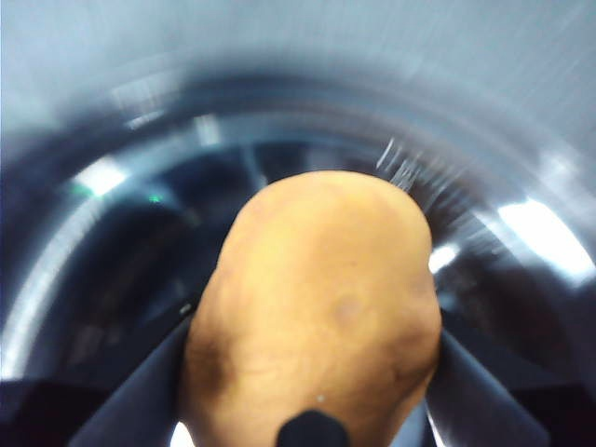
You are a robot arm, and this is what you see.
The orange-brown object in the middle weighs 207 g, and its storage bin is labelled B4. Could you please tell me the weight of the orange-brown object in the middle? It weighs 207 g.
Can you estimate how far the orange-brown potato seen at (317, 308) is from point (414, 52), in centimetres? Just about 27.5 cm.
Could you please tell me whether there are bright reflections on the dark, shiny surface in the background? Yes, there are.
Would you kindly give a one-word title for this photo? Closeup
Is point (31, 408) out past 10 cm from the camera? nope
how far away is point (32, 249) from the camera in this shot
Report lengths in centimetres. Roughly 16.8 cm.
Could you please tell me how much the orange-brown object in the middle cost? Sorry, the photo can't show that.
